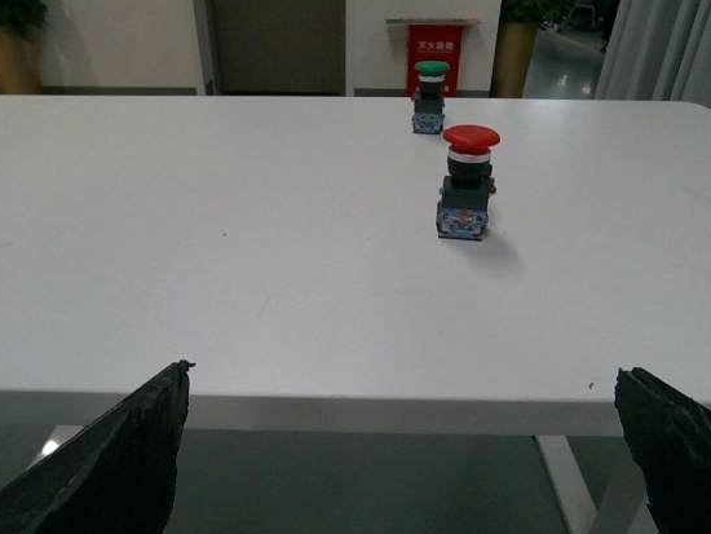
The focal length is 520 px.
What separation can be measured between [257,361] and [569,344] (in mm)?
165

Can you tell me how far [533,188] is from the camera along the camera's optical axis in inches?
17.90

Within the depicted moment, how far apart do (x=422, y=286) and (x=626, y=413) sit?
0.225 meters

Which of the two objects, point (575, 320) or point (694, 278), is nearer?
point (575, 320)

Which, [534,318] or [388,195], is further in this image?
[388,195]

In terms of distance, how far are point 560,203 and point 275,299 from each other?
0.848 ft

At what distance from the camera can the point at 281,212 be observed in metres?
0.415

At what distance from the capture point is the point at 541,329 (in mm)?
286

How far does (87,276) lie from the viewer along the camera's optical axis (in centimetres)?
33.4

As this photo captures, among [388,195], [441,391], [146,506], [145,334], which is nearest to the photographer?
[146,506]

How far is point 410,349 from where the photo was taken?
27.2 cm

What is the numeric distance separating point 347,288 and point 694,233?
0.902 ft

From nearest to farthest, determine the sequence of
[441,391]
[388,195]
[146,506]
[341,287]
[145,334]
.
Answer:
[146,506] → [441,391] → [145,334] → [341,287] → [388,195]

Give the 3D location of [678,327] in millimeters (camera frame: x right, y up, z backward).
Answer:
(183, -34, -290)

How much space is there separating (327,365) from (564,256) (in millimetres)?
191

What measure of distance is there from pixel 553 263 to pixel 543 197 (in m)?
0.111

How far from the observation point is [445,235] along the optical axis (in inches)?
14.59

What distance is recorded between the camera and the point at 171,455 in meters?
0.091

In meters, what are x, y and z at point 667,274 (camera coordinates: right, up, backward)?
(0.206, -0.005, -0.337)

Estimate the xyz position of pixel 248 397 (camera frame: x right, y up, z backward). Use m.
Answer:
(-0.051, -0.062, -0.244)

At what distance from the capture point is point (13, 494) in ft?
0.211

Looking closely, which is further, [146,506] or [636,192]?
[636,192]

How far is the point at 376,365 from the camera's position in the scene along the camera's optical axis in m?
0.261
